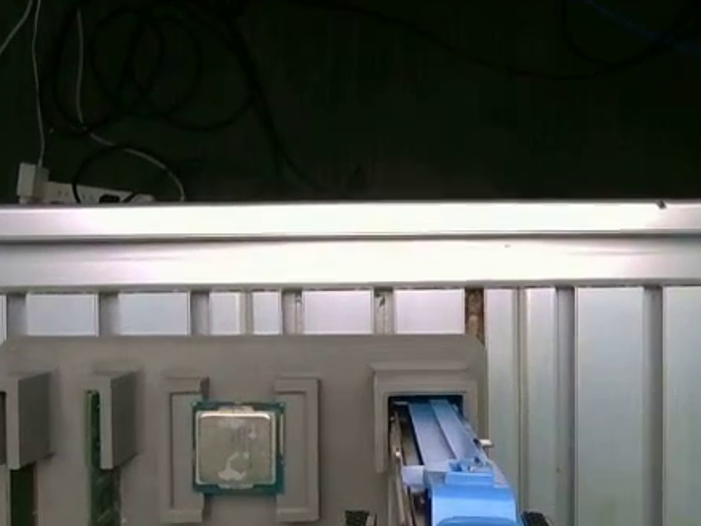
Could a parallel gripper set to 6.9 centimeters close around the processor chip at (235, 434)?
Yep.
